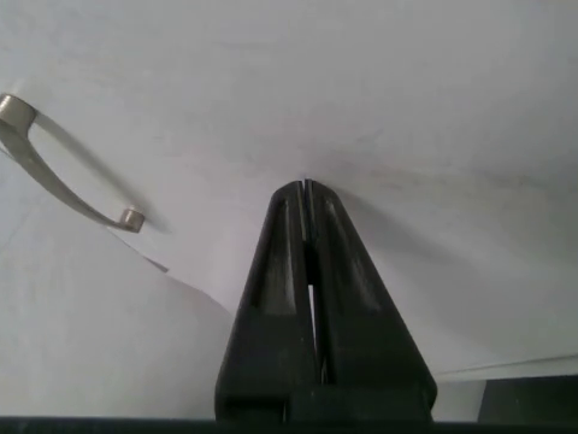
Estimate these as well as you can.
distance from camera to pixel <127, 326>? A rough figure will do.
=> roughly 0.94 m
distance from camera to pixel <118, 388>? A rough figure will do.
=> roughly 0.90 m
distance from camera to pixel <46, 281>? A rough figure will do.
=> roughly 1.00 m
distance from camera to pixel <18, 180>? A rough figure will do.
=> roughly 1.12 m
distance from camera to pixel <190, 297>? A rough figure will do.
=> roughly 0.95 m
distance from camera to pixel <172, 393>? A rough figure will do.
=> roughly 0.88 m
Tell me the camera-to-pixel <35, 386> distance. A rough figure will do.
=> roughly 0.92 m
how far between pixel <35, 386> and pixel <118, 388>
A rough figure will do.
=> roughly 0.21 m
